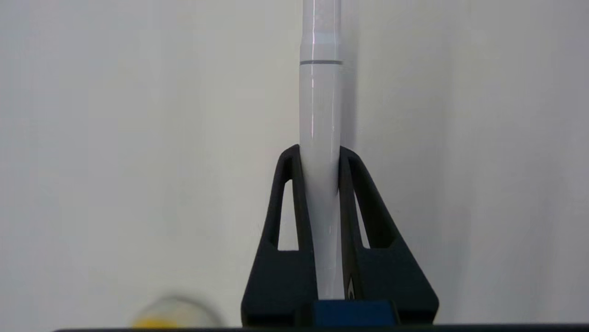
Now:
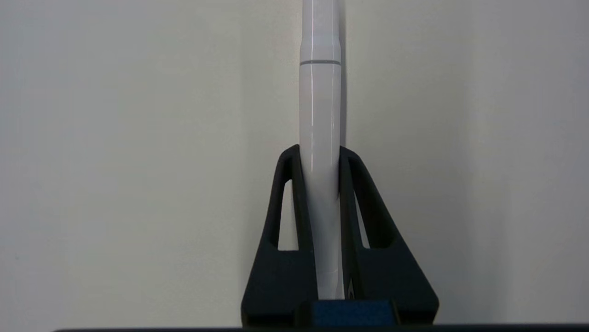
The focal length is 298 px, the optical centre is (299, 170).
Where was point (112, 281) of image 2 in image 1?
out of view
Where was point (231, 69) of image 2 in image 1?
out of view
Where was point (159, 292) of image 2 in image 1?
out of view
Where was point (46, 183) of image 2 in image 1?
out of view
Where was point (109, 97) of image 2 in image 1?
out of view
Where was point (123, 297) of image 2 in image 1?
out of view
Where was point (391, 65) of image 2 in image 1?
out of view
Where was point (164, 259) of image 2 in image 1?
out of view
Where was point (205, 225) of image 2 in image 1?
out of view
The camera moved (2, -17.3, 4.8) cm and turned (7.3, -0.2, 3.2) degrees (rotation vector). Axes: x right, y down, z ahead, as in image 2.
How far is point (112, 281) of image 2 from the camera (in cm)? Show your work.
Same point in image 1: out of view, so can't triangulate
Estimated depth ≈ 15.9 cm
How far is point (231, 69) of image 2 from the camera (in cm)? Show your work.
Same point in image 1: out of view, so can't triangulate
Estimated depth ≈ 14.7 cm
